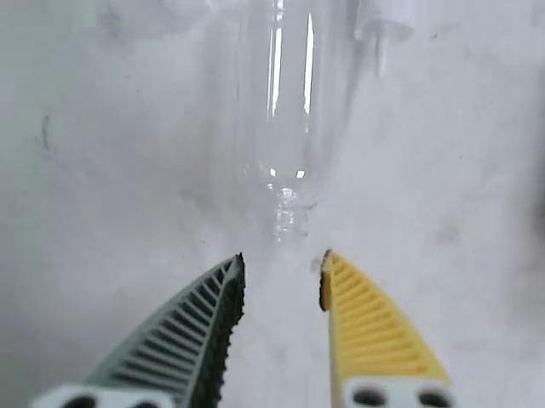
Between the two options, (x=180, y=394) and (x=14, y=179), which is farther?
(x=14, y=179)

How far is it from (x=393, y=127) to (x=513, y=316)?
0.330 ft

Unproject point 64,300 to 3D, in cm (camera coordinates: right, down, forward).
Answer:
(-9.9, 4.6, 18.3)

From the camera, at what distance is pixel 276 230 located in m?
0.177

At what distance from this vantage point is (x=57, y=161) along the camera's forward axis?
0.600 ft

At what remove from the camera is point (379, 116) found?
0.176 m

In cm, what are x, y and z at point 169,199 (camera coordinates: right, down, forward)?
(-4.9, -0.2, 18.0)

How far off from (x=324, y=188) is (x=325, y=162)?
0.012 metres

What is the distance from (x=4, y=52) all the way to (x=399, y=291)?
0.220m

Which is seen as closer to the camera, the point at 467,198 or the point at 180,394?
the point at 180,394

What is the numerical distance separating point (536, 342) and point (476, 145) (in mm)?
93

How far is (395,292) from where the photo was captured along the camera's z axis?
17.5 centimetres

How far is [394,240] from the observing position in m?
0.175

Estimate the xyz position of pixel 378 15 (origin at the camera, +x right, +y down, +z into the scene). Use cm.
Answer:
(4.8, -8.6, 17.6)

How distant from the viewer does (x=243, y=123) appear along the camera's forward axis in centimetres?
17.8

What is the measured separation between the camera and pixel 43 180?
0.601ft

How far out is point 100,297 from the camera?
0.595 feet

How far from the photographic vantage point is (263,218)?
178 millimetres

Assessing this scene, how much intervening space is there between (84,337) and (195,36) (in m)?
0.151

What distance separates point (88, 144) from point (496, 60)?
0.629 feet
